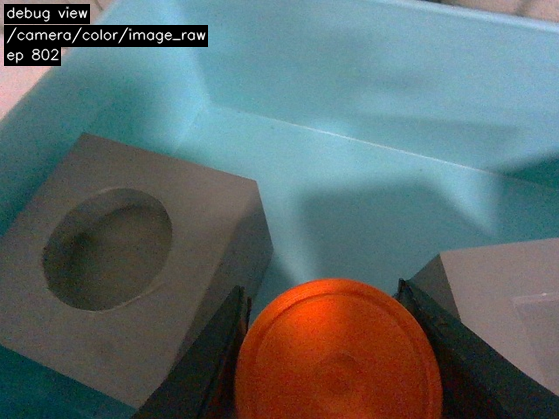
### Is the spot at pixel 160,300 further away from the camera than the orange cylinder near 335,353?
yes

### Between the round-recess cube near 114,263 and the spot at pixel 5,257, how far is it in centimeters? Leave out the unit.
4.1

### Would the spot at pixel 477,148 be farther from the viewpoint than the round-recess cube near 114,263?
yes

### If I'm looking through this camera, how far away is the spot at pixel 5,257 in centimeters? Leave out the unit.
13.6

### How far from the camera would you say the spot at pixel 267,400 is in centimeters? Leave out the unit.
7.3

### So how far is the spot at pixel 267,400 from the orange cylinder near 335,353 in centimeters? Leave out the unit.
1.8

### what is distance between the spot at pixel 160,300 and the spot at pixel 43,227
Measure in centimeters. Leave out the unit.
6.2

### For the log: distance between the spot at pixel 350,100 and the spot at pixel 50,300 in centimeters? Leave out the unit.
19.2

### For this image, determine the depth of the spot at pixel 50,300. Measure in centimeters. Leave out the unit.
12.6

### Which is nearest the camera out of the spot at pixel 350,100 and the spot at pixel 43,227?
spot at pixel 43,227

